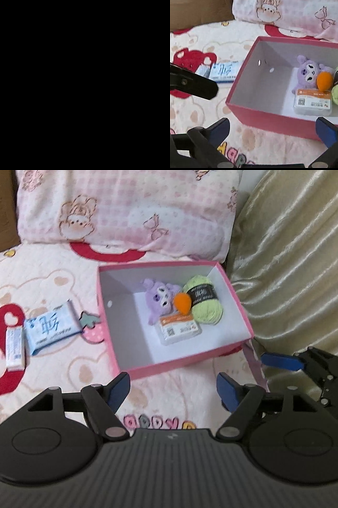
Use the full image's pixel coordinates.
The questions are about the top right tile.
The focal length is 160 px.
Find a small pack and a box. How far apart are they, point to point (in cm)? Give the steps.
Small pack: at (313, 105), depth ≈ 34.9 cm
Box: at (273, 117), depth ≈ 28.4 cm
Gap across the image ≈ 9.1 cm
Depth gap = 34.9 − 28.4 = 6.5 cm
Distance = √(gap across the image² + depth gap²) = √(9.1² + 6.5²) = 11.2 cm
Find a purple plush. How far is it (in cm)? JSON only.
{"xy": [307, 69], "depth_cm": 39.6}
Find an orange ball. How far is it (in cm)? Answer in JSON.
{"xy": [324, 81], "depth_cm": 35.8}
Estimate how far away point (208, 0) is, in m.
0.583
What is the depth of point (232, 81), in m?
0.469
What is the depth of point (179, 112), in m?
0.420
